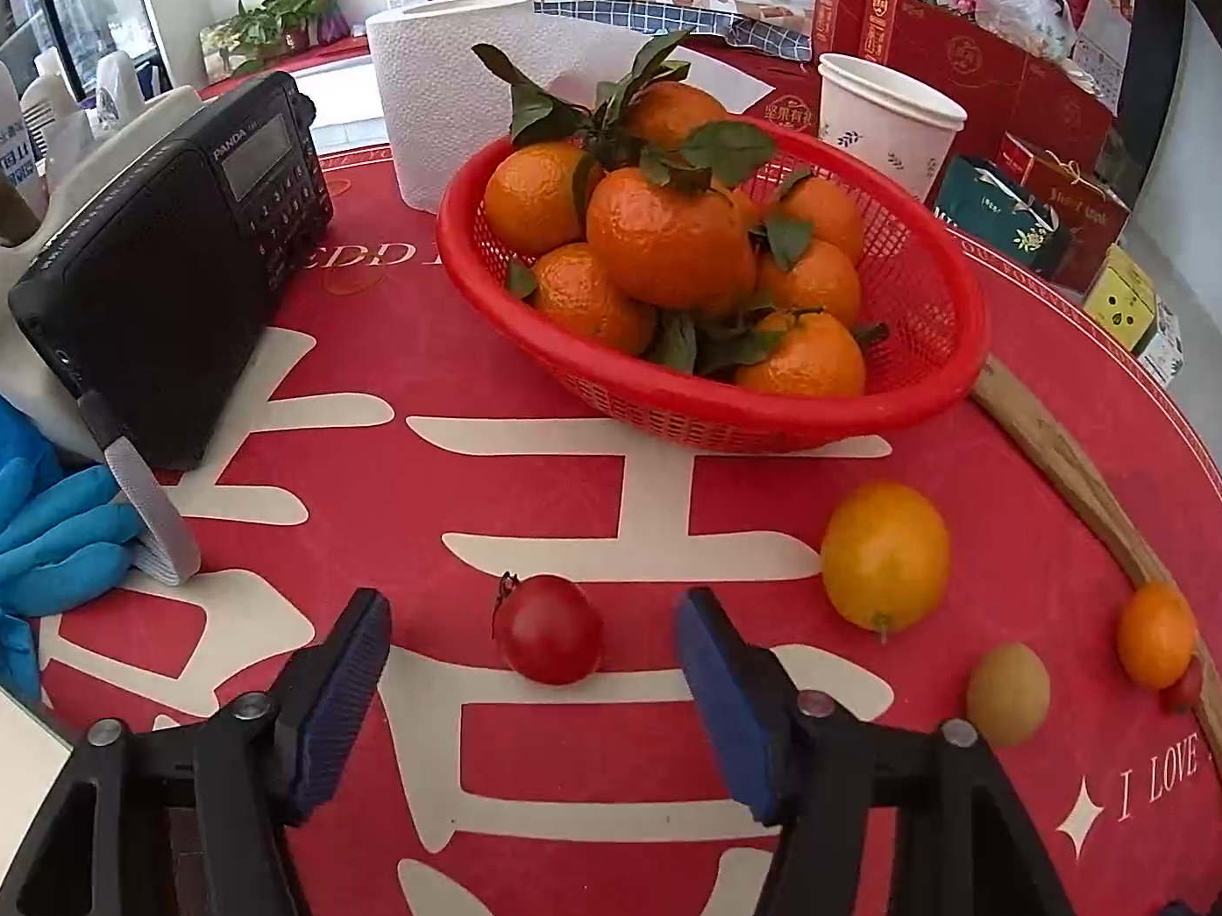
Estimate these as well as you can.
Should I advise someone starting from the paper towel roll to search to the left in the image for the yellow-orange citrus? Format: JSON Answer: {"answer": "no"}
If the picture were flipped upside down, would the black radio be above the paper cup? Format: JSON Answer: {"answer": "yes"}
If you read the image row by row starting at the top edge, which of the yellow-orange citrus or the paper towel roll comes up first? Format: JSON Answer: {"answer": "the paper towel roll"}
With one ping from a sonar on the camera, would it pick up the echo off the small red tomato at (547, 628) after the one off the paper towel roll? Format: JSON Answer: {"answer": "no"}
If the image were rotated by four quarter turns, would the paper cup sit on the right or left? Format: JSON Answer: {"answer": "right"}
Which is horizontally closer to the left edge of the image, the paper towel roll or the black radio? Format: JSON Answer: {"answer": "the black radio"}
